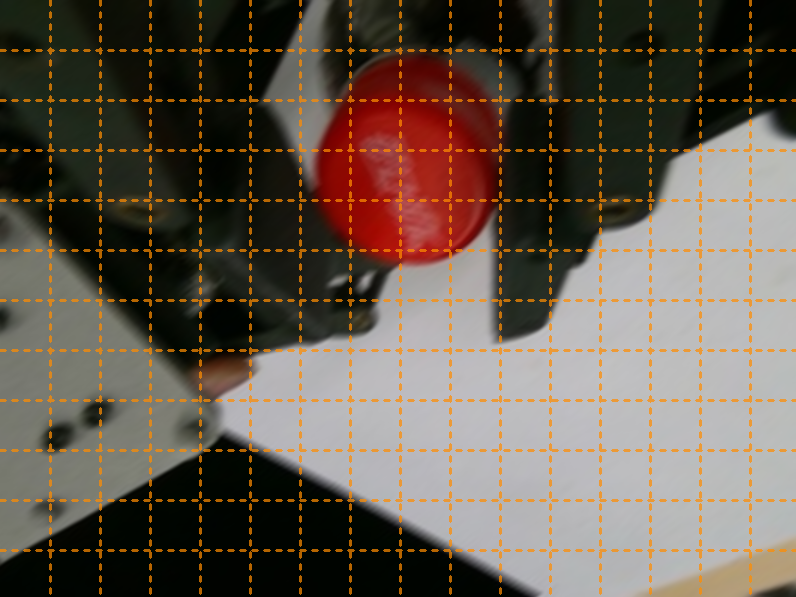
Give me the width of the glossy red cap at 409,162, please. 3.0cm.
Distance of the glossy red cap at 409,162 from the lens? 8.8cm.
